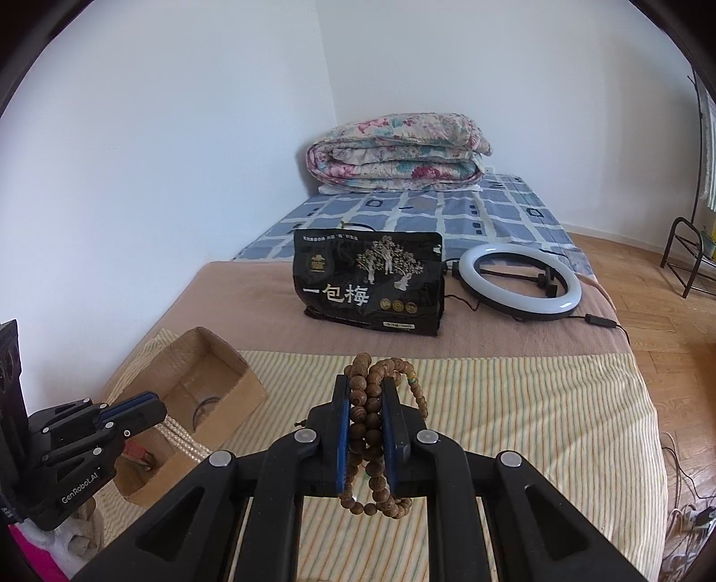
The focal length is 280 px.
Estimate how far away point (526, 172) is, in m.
1.178
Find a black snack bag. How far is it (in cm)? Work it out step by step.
Pixel: (384, 281)
Opposite edges: (366, 328), (370, 231)
Apparent span = sqrt((370 - 366)**2 + (328 - 231)**2) = 97 px
Actual span ~ 14.7 cm
Distance from the camera = focal length * actual span / apparent span = 280 * 14.7 / 97 = 42.4 cm
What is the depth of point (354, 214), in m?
0.878
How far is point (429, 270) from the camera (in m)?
0.355
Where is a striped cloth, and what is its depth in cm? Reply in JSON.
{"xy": [580, 417], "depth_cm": 24.0}
